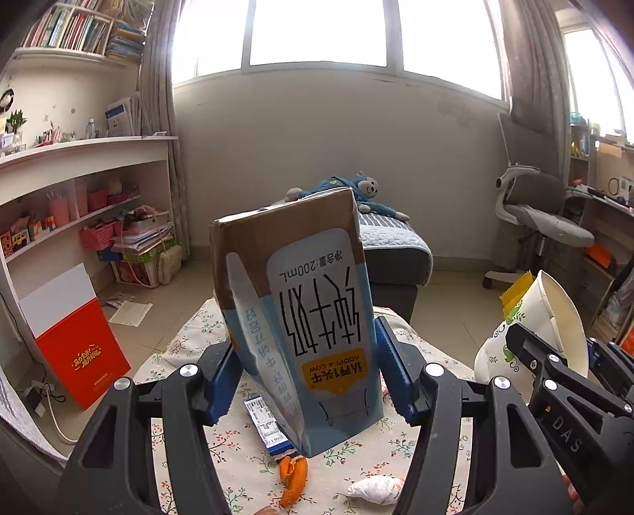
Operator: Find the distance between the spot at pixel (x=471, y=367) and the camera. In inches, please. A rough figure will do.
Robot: ~25 in
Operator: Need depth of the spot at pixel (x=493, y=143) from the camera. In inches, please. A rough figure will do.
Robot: ~38 in
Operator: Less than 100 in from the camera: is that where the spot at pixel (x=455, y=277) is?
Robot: yes
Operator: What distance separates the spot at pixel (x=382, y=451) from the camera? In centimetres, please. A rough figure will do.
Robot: ~24 cm
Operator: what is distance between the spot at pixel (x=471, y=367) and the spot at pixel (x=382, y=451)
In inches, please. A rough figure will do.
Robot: ~24 in
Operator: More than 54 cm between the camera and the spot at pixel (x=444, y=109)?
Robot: yes
